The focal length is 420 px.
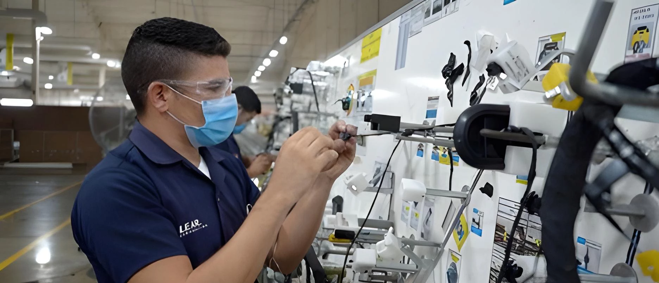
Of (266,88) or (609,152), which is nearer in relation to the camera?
(609,152)

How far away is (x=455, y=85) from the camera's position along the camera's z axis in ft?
4.22

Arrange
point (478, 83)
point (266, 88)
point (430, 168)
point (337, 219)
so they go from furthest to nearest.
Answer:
point (266, 88) > point (337, 219) > point (430, 168) > point (478, 83)

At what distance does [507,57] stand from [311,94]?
2.32m

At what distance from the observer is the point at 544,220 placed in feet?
1.59

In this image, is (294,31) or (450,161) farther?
(294,31)

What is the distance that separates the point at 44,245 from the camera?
4734 mm

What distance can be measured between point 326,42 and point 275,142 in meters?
1.12

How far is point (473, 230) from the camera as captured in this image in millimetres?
1182

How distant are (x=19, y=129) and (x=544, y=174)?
8.81 meters

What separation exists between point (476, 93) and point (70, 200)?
7060mm

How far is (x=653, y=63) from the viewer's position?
17.2 inches

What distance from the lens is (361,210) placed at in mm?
2361

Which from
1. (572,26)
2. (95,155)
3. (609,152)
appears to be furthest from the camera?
(95,155)

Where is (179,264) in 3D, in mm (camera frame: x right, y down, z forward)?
(-273, 224, 758)

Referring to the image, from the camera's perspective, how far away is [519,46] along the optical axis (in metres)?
0.79

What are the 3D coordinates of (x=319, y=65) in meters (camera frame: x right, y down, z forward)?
(-0.08, -0.58, 3.20)

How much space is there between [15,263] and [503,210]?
4.91m

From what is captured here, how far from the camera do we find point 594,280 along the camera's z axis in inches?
25.0

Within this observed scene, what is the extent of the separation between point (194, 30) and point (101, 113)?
15.0ft

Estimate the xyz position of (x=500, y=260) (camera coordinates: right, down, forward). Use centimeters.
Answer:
(43, 30, 104)

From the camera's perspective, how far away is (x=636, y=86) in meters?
0.43

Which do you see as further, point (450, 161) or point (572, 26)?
point (450, 161)
